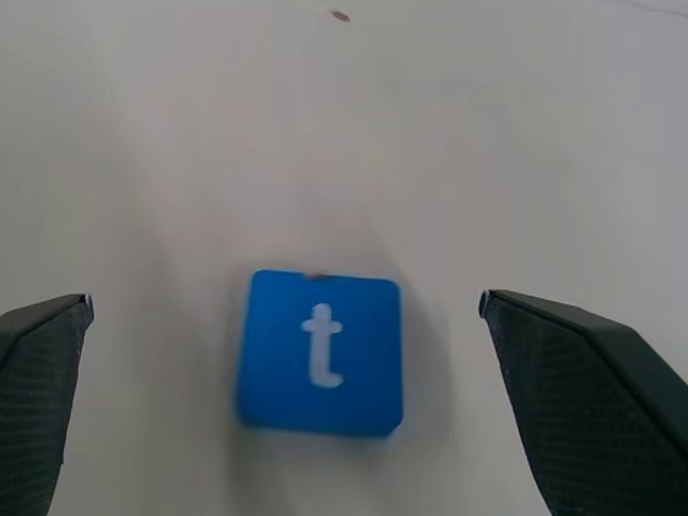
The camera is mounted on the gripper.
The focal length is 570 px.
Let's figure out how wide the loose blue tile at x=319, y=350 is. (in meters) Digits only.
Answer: 0.03
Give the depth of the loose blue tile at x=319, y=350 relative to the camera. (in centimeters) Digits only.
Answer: 11
